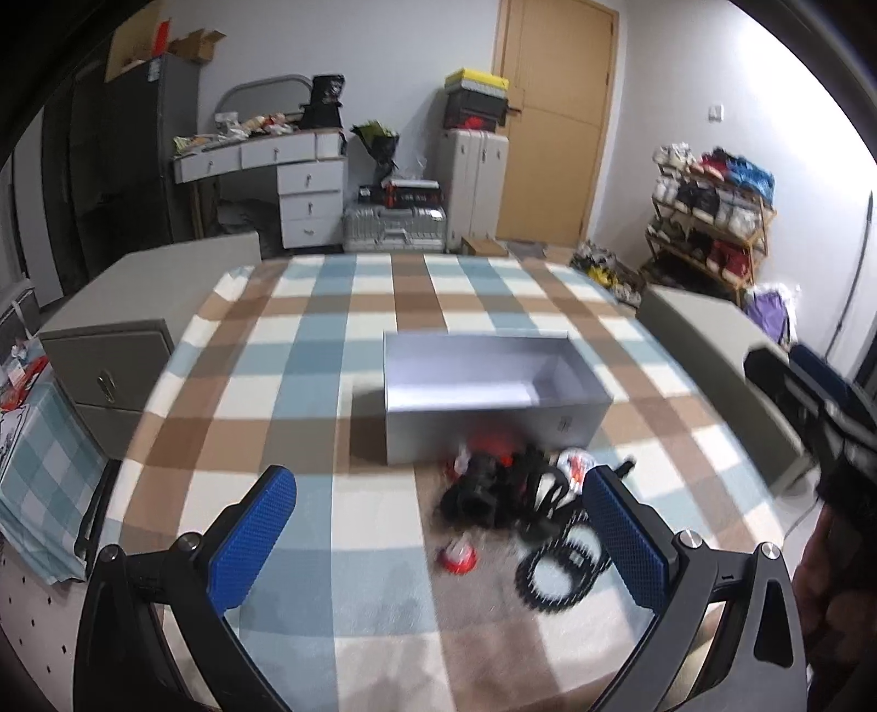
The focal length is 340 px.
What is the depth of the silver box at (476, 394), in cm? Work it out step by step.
Actual span ~ 20.0 cm
Edge pixels: (384, 398), (605, 390)
Span in pixels = sqrt((605 - 384)**2 + (398 - 390)**2) = 221 px
Depth = focal length * actual span / span in pixels = 340 * 20.0 / 221 = 30.8 cm
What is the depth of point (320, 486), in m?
0.236
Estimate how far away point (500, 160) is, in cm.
144.6
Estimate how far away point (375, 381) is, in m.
0.336
